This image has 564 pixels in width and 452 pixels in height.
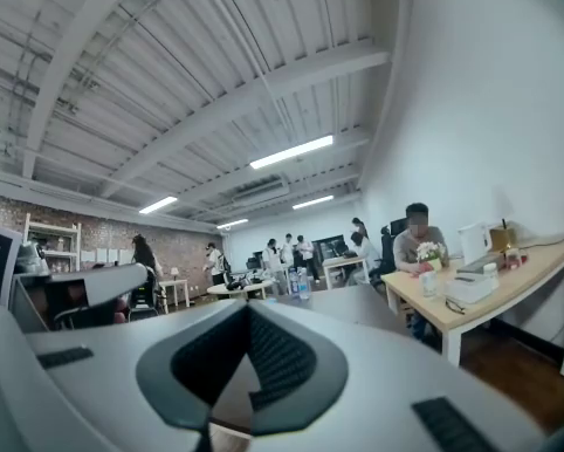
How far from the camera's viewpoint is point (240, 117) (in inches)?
87.92

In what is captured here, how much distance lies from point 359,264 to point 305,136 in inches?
121.04

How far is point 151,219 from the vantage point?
405.4 cm

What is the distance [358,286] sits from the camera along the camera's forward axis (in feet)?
4.306

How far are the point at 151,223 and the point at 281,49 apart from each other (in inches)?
191.64

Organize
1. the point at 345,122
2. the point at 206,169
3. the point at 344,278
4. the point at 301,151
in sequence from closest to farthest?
1. the point at 301,151
2. the point at 345,122
3. the point at 206,169
4. the point at 344,278

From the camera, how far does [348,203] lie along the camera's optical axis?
5079 millimetres

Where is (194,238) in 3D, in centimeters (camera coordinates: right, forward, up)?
(-295.5, 555.1, -46.3)

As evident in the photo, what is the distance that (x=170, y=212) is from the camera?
447.3 centimetres

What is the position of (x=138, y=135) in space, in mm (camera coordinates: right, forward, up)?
(-2090, 1871, 1336)

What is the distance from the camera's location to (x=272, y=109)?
2233 millimetres

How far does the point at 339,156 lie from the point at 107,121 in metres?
4.643

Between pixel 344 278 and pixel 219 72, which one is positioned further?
pixel 344 278

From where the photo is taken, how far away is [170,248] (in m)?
4.631

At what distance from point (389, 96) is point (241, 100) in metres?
1.938

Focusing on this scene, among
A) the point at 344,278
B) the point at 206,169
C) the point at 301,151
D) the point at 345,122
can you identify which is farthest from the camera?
the point at 344,278

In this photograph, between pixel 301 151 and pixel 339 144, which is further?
pixel 339 144

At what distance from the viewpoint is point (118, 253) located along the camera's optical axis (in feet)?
10.292

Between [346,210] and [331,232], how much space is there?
77.7 cm

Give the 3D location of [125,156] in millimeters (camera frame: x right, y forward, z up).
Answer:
(-2646, 2152, 1171)

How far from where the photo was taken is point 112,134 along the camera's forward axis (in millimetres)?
1626

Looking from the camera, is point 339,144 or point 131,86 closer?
point 131,86

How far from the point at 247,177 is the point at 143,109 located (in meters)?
2.338
